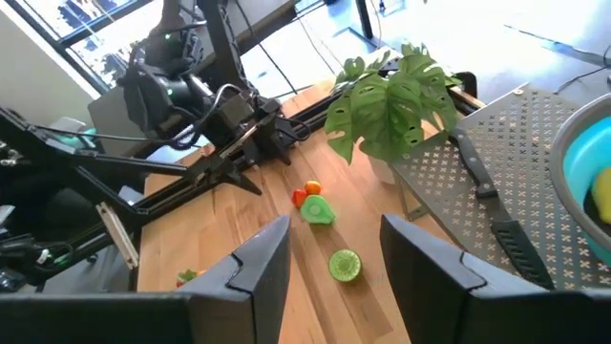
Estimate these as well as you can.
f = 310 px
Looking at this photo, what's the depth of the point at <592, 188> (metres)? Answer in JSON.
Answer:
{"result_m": 0.264}
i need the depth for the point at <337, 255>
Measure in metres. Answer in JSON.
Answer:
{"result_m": 0.457}
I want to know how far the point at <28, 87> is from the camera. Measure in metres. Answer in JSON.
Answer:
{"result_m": 2.680}
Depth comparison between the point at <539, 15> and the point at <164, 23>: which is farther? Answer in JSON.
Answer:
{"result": "point at <539, 15>"}
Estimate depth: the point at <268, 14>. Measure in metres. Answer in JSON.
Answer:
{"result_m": 0.959}
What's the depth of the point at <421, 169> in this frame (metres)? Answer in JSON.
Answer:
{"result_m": 0.378}
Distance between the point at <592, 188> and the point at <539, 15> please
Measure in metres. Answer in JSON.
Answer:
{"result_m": 2.460}
